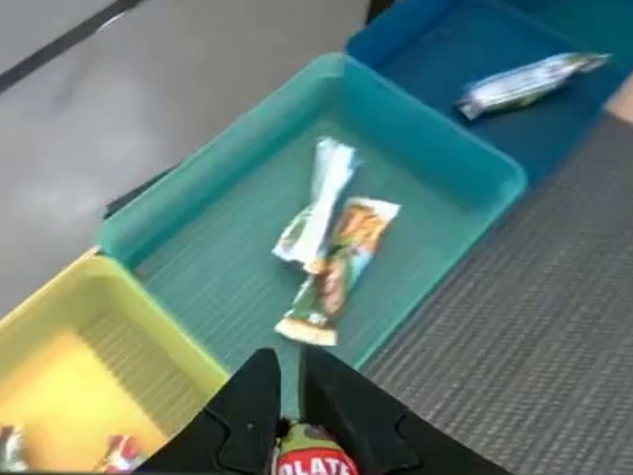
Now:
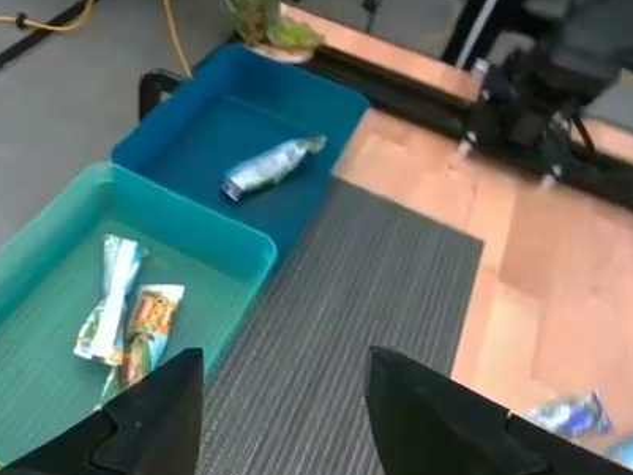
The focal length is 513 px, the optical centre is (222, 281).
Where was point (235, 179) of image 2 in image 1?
[477, 94]
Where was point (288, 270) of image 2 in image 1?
[520, 209]
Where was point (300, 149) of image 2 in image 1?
[569, 66]
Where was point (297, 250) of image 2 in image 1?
[537, 188]
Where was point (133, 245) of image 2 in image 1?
[349, 152]
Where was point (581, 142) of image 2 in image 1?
out of view
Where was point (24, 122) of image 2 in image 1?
[223, 19]
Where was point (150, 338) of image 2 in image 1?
[354, 253]
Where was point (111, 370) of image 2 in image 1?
[307, 277]
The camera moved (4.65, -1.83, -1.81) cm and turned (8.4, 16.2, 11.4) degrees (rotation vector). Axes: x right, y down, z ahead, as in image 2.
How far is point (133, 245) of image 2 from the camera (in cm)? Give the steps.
Match in image 1: (349, 152)
Lens distortion: small
Corrected for the turn = (349, 152) rotated by (-8.4, -16.2, -11.4) degrees = (182, 224)
Parallax in x = 182 - 133 = 49 px
Pixels from centre = 182 - 222 = -40 px
Depth = (focal length × move right - pixels from centre × move ahead) / parallax = (513 × 4.65 - (-40) × (-1.81)) / 49 = (2385.45 - 72.4) / 49 = 2313.05 / 49 = 47.2 cm
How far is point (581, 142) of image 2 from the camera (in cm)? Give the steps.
Match in image 1: out of view, so can't triangulate
Depth ≈ 66.6 cm
